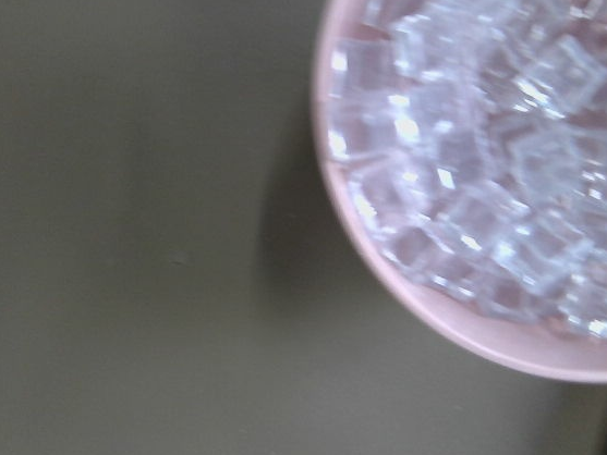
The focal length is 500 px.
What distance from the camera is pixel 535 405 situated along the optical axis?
0.861 ft

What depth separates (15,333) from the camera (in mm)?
260

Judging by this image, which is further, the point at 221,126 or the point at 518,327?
the point at 221,126

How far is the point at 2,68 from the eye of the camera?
0.851ft

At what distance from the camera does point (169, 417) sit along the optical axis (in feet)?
0.86

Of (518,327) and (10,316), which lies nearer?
(518,327)

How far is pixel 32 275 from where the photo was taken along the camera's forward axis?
10.24 inches

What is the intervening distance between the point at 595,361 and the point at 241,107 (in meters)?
0.20

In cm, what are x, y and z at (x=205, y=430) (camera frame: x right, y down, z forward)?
(-5.1, 10.5, 26.2)

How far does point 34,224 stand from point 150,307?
7.3cm

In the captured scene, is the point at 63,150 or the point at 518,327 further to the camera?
the point at 63,150

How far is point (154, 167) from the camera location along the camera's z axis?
10.27 inches

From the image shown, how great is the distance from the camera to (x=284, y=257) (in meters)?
0.26

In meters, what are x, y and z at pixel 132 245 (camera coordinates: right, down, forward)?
(-0.088, 0.009, 0.261)

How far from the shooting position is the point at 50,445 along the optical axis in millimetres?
260

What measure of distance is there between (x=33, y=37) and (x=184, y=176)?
0.11m

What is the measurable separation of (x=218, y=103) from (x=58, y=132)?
0.08m

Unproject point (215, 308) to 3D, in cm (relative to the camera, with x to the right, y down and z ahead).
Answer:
(-4.6, 4.2, 26.2)

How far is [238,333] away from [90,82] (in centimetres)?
15.0

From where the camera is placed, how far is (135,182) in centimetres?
26.1

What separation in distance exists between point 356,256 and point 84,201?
14.3cm
